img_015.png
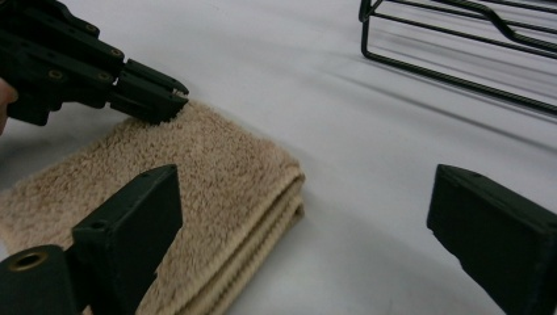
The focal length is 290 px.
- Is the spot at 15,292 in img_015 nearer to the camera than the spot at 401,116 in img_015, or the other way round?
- The spot at 15,292 in img_015.
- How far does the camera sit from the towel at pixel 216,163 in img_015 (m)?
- 0.151 m.
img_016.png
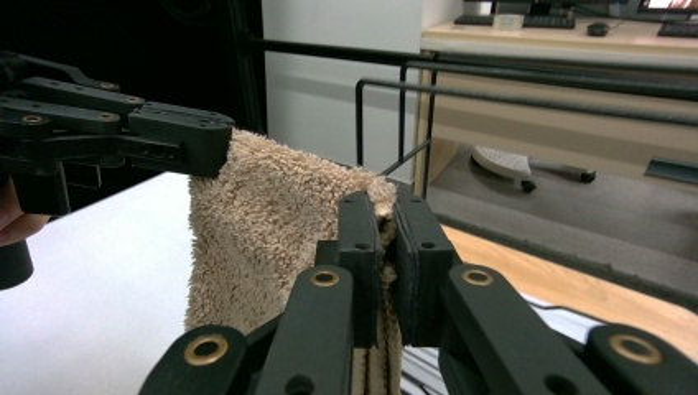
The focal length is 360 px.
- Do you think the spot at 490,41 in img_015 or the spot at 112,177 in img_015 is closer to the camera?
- The spot at 112,177 in img_015.
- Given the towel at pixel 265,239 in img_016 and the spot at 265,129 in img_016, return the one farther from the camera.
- The spot at 265,129 in img_016.
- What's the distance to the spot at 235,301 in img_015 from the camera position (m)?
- 0.129 m.
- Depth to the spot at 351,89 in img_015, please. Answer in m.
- 0.190 m.
